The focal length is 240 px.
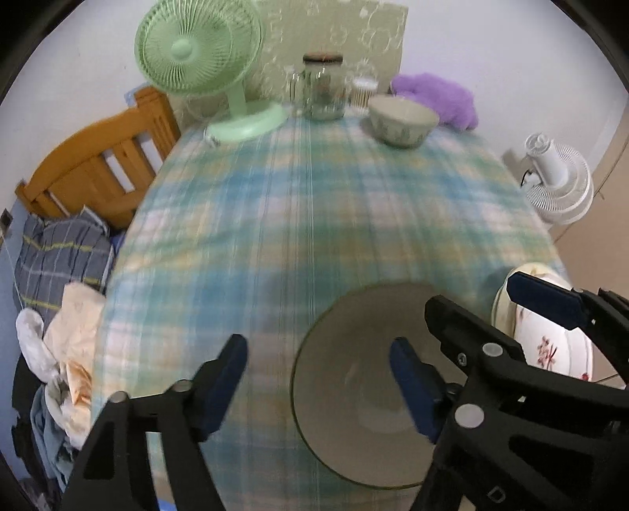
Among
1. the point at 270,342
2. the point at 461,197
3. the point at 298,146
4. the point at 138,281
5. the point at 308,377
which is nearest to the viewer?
the point at 308,377

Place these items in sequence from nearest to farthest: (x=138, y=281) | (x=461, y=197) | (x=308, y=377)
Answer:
(x=308, y=377), (x=138, y=281), (x=461, y=197)

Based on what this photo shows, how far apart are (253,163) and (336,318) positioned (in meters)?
0.300

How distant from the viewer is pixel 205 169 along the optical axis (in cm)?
33.7

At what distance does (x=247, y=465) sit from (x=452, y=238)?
1.092ft

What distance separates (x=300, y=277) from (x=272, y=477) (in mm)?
196

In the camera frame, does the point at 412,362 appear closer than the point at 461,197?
Yes

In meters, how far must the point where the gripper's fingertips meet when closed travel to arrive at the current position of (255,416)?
0.114

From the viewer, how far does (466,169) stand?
1.120ft

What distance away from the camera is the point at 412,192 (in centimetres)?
30.4

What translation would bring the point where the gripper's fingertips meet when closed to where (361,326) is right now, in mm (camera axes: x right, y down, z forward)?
(26, -4, 9)

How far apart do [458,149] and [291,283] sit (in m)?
0.422

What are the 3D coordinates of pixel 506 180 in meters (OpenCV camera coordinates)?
(0.371, -0.184, 0.338)

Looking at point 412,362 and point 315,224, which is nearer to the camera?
point 412,362

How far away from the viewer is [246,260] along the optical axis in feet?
0.830

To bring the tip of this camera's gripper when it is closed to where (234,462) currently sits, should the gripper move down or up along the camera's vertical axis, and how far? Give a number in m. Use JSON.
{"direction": "down", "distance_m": 0.132}

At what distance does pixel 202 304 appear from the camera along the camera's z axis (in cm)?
22.9

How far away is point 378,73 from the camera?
39.8 cm

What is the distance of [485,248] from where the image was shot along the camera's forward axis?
0.260 metres

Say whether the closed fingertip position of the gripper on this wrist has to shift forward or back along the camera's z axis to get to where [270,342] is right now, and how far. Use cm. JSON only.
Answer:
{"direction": "forward", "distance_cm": 8.1}

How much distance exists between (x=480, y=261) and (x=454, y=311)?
22.2 cm

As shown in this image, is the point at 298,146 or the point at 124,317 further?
the point at 298,146

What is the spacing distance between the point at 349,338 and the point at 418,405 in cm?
7.0

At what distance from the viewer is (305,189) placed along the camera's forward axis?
0.997 ft

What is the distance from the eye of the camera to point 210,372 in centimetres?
7.6

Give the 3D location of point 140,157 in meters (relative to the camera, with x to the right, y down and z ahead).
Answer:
(-0.502, -0.333, 0.491)

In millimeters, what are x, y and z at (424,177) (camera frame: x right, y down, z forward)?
(164, -147, 322)
